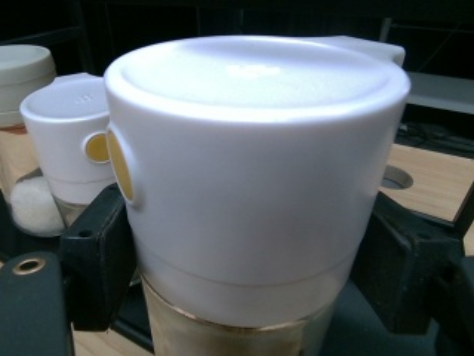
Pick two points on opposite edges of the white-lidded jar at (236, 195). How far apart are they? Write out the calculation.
True size ≈ 4.4 cm
Endpoints: (125, 195), (375, 195)
Size in the image = 375 − 125 = 250 px
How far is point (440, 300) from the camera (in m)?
0.063
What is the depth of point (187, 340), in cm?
7.0
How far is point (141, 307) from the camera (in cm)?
20.8
